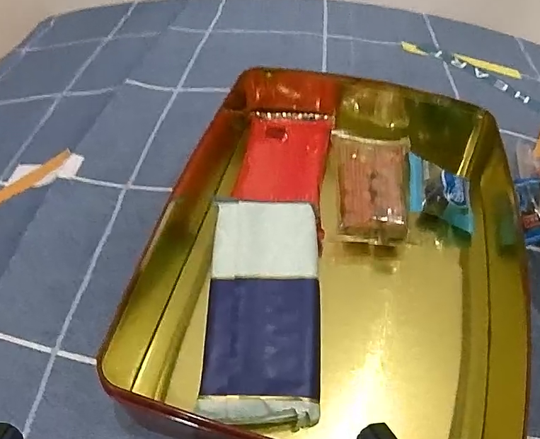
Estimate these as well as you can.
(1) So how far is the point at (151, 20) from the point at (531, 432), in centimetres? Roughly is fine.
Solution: Around 54 centimetres.
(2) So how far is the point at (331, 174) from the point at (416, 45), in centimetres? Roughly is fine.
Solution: Around 25 centimetres.
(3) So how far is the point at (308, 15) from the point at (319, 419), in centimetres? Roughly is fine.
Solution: Around 44 centimetres.
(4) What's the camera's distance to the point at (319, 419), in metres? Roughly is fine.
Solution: Maybe 0.18 metres.
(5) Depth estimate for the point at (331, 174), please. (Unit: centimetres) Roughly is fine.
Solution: The point at (331, 174) sits about 29 centimetres away.
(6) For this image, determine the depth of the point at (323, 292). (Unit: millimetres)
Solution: About 233 millimetres.
